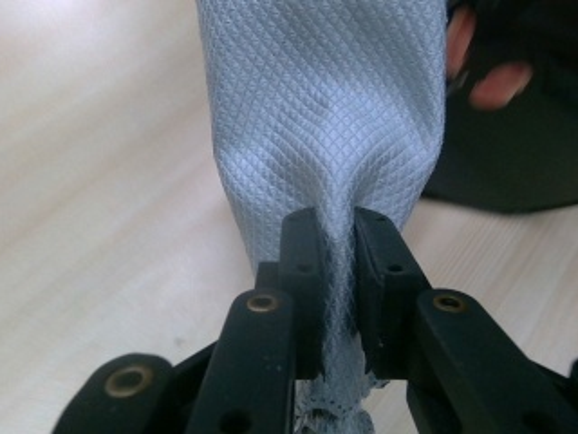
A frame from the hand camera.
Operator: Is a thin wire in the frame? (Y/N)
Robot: N
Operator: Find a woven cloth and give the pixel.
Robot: (329, 116)
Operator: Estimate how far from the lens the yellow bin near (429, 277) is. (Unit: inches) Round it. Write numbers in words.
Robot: not in this picture
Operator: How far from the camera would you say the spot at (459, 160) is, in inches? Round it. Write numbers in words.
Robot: seven inches
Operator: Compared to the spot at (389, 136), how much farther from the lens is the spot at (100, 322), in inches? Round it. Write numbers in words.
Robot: three inches
